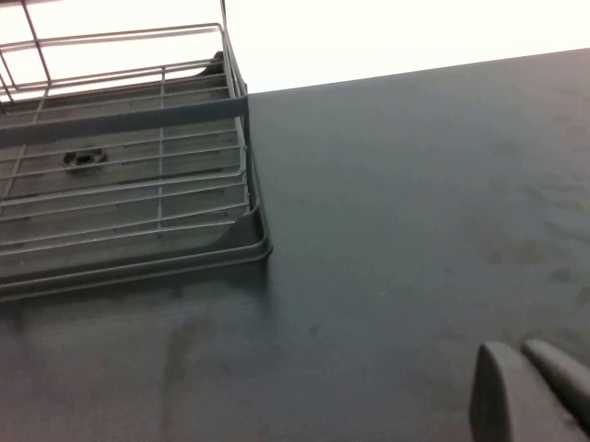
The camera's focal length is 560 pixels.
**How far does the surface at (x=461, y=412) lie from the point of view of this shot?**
0.319 meters

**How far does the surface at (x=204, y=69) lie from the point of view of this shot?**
0.633 meters

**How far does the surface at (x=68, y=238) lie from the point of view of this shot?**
0.433 meters

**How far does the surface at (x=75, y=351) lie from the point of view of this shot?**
0.358 meters

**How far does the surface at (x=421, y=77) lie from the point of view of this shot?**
0.623 meters

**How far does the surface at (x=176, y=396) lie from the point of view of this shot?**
0.331 meters

